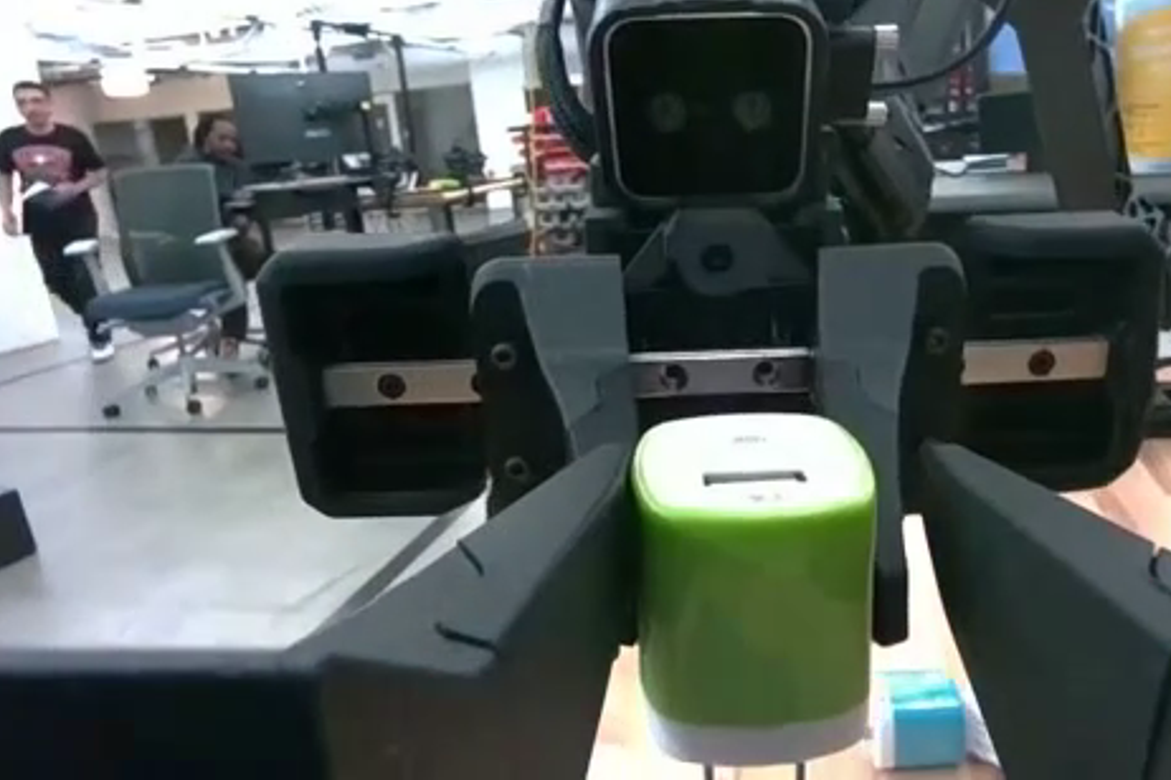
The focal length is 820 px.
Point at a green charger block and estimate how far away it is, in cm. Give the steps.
Pixel: (756, 484)
Endpoints: (642, 591), (870, 591)
Size in the image = 870 − 642 = 228 px
Physical size ≈ 2.5 cm
Distance = focal length × physical size ÷ size in the image = 820 × 2.5 ÷ 228 = 9.0 cm
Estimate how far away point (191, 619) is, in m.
1.971
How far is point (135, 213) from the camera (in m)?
3.517
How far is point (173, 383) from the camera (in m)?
3.868
